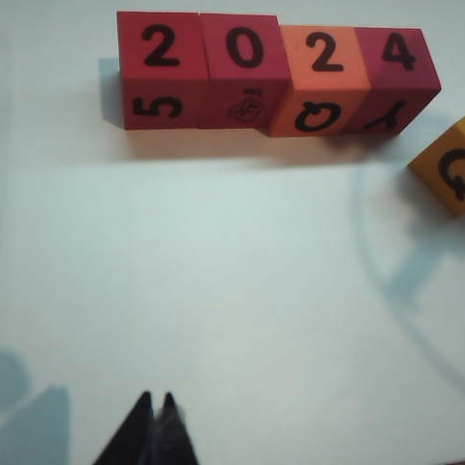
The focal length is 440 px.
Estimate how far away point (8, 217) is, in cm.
26.3
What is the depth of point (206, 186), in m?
0.29
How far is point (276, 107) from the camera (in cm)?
29.1
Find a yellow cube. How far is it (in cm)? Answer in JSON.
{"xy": [458, 167], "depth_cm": 28.3}
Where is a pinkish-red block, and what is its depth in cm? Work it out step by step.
Pixel: (164, 70)
Edge pixels: (121, 71), (206, 66)
Apparent size = sqrt((206 - 121)^2 + (71 - 66)^2) = 85 px
Real size ≈ 5.0 cm
Depth = focal length * real size / apparent size = 440 * 5.0 / 85 = 25.9 cm
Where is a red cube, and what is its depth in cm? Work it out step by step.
Pixel: (402, 77)
Edge pixels: (391, 133), (394, 29)
Apparent size = sqrt((394 - 391)^2 + (133 - 29)^2) = 104 px
Real size ≈ 6.9 cm
Depth = focal length * real size / apparent size = 440 * 6.9 / 104 = 29.2 cm
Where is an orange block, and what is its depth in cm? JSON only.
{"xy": [329, 86], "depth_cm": 26.9}
